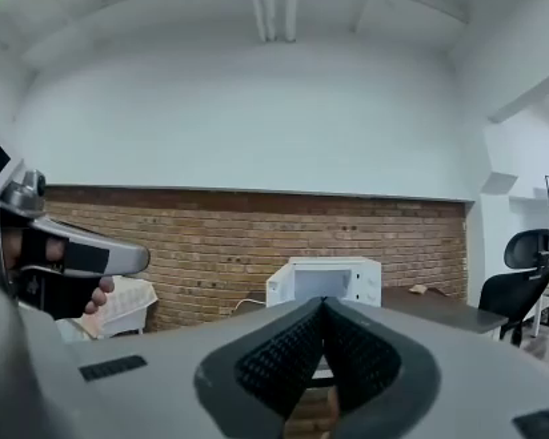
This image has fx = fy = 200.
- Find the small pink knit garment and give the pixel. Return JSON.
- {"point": null}
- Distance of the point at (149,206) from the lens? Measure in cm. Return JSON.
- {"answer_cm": 142.7}
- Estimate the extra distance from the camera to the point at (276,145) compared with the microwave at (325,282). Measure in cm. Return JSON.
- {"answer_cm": 24.2}
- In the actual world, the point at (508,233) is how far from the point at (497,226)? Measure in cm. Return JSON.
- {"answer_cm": 16.5}
